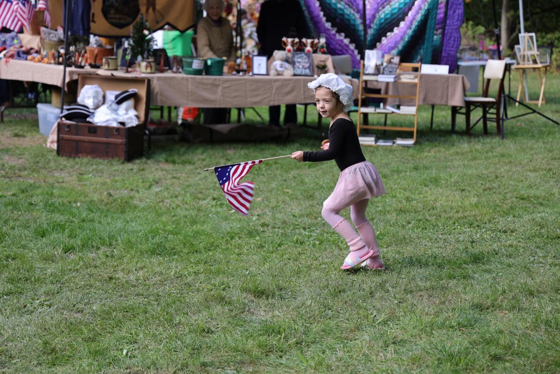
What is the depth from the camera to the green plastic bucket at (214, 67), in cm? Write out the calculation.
Edge pixels: (204, 64), (224, 64)
True size parallel to the image plane ≈ 29.1 cm
Size in pixels = 224 - 204 = 20 px
Focal length ≈ 1240 px
Depth = focal length * true size / size in pixels = 1240 * 29.1 / 20 = 1804.2 cm
